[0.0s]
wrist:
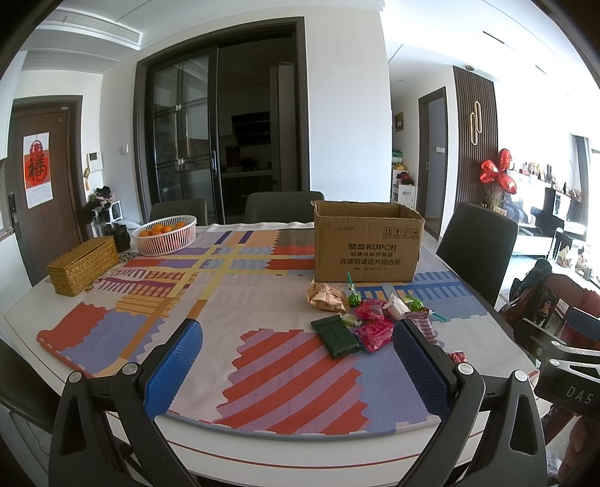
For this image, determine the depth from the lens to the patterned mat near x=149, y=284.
Approximately 49.8 cm.

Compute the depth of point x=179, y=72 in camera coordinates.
Approximately 133.8 cm.

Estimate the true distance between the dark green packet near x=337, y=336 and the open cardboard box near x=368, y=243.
Approximately 20.4 cm.

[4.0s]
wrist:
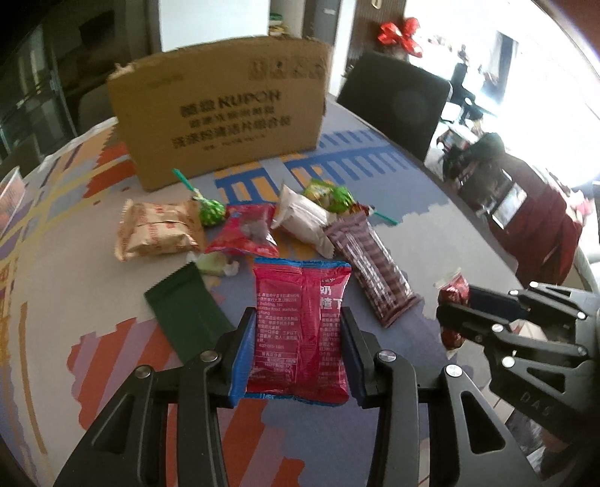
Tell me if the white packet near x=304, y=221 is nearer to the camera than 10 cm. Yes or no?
No.

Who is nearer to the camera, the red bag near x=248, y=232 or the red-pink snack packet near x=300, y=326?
The red-pink snack packet.

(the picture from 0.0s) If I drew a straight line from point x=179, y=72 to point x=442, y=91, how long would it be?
Approximately 302.5 cm.

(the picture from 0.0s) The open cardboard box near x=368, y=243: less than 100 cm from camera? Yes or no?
Yes.

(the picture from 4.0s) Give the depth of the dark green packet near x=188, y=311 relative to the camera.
Approximately 15.3 cm.

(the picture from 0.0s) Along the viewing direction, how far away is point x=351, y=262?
Approximately 47.2 cm.

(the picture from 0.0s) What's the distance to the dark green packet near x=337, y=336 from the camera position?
Approximately 33.5 cm.

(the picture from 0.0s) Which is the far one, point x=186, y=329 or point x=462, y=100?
Point x=462, y=100.

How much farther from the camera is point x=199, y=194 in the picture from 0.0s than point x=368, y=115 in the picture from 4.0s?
117.1 cm.

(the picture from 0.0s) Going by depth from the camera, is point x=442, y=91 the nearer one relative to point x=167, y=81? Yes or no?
No.

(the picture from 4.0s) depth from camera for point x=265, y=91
Approximately 19.0 cm.

